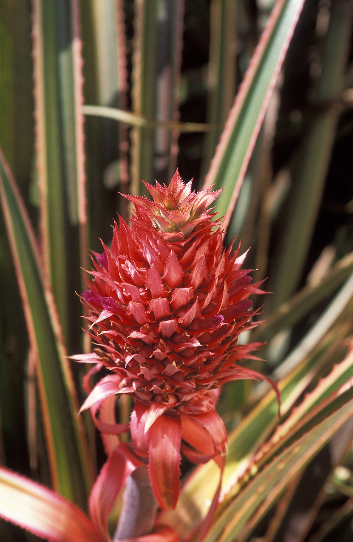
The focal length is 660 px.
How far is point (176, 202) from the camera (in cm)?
30.5
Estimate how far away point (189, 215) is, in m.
0.30
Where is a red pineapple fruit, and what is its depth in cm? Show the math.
Position in the image: (170, 328)
Endpoints: (170, 507), (175, 174)
Span in pixels = sqrt((175 - 170)^2 + (507 - 174)^2) = 333 px
True span ≈ 15.5 cm
Depth = focal length * true span / span in pixels = 660 * 15.5 / 333 = 30.7 cm
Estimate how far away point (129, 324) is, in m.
0.31
